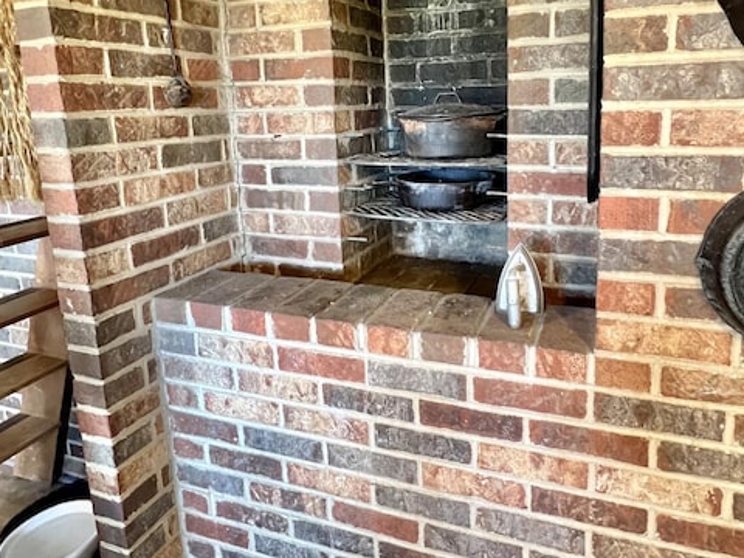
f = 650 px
- Camera distance of the cast iron pot @ (448, 129)? Reply in plain English.
- 155 cm, roughly.
- Next: depth of the brick column @ (109, 168) minus depth of the surface at (685, 343). Reply in plain English.
- Looks like 27 cm.
- How far does the metal tool with handle @ (177, 78) lie from the point of view of this shot? Reply in plain English.
- Close to 157 cm.
- Depth to the surface at (458, 344), please. Reply in plain English.
- The camera is 129 cm from the surface at (458, 344).
- Who's closer to the camera, the surface at (146, 327) or the surface at (675, 24)? Reply in plain English.
- Closer: the surface at (675, 24)
- What's the length of the vector from the brick column @ (109, 168) to the surface at (675, 24)? Reply in plain English.
- Estimated: 118 cm.
